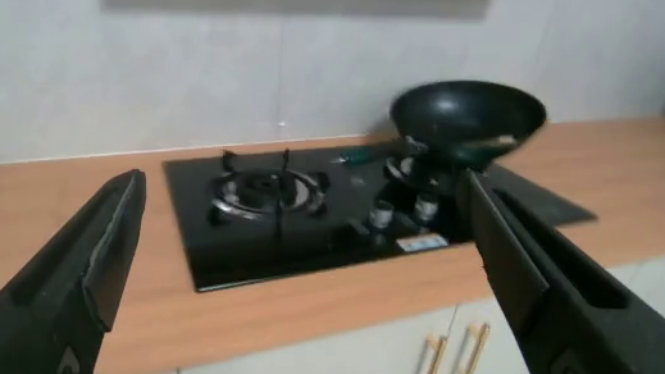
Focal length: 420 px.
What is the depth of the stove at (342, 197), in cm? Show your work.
True span: about 47.3 cm
Edge pixels: (179, 228), (454, 177)
Apparent span = sqrt((454 - 179)^2 + (228 - 177)^2) = 280 px
Distance from the camera = focal length * true span / apparent span = 420 * 47.3 / 280 = 71.0 cm
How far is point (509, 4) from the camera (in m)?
1.005
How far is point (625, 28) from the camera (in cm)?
115.3
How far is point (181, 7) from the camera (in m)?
0.841
